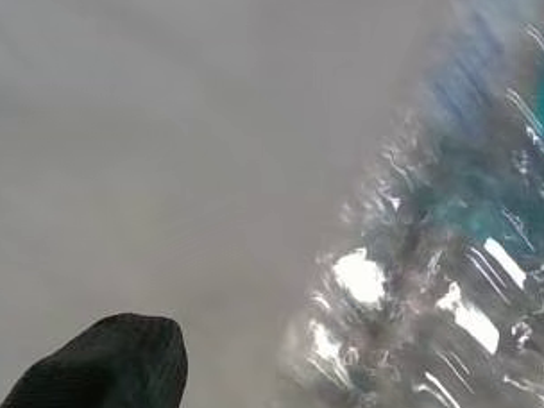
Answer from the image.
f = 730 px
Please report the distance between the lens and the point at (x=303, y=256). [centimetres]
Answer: 15.0 centimetres.
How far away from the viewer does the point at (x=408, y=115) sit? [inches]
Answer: 6.3 inches.
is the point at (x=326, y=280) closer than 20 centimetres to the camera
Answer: Yep.
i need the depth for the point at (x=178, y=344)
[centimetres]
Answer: 10.3 centimetres.
